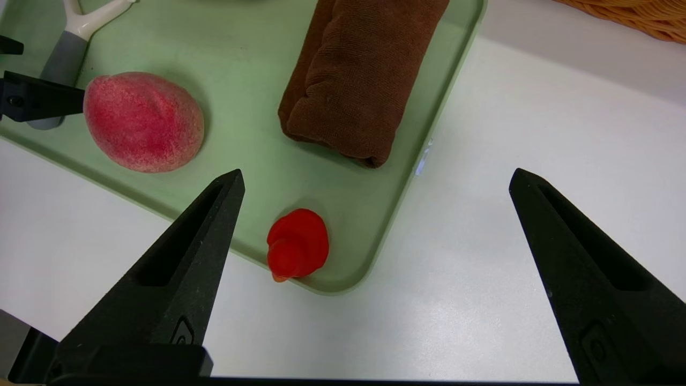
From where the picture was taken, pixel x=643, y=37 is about 25.0 cm away.
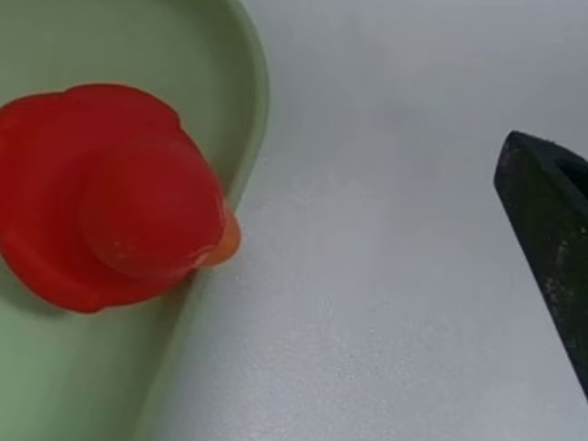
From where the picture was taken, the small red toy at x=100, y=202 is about 14.8 cm away.
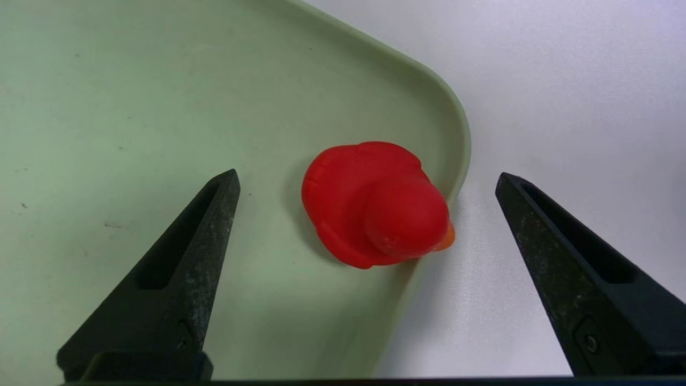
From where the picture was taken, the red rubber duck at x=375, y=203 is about 10.9 cm away.
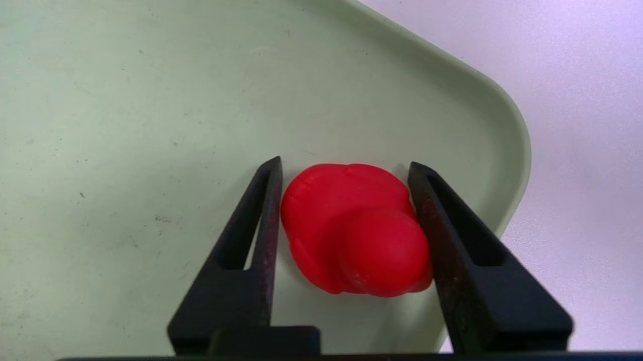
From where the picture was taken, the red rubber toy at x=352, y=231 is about 10.4 cm away.
